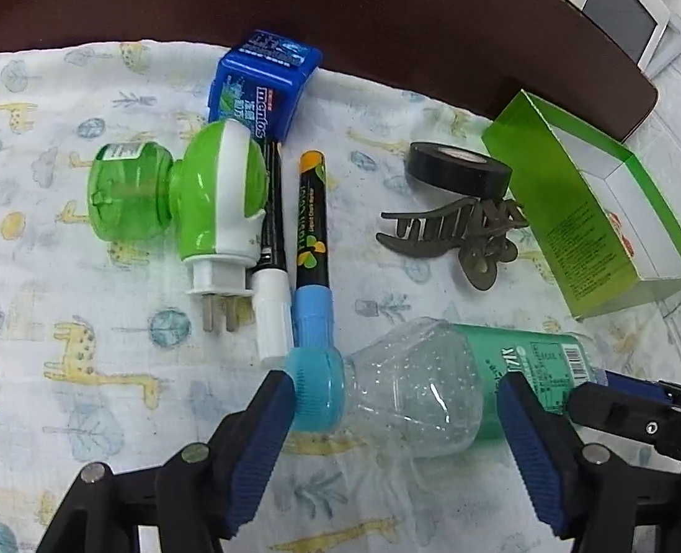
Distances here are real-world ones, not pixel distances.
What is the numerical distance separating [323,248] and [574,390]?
0.433ft

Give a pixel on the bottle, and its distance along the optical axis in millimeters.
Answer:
[437,390], 128 millimeters

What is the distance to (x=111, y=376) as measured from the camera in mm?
132

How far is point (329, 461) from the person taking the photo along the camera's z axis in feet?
0.48

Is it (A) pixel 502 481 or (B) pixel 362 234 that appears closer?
(A) pixel 502 481

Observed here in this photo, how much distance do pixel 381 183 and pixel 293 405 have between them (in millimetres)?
175

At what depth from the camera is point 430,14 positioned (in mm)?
227

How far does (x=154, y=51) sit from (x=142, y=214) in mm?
139

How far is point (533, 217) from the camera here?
0.960 feet

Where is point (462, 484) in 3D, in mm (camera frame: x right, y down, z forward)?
(56, 101, 156)

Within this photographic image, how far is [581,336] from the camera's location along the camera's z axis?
0.25 meters

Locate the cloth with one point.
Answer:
[28,347]

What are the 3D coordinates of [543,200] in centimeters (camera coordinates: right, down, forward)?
(16.7, -6.5, 28.1)

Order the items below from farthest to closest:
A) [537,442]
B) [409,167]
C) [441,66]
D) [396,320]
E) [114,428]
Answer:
[441,66], [409,167], [396,320], [114,428], [537,442]

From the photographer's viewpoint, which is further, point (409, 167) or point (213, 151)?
point (409, 167)

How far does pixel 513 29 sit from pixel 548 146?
0.351 ft

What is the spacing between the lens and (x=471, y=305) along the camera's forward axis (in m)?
0.22

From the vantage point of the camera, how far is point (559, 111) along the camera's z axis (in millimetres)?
319

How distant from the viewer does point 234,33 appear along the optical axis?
0.21 m
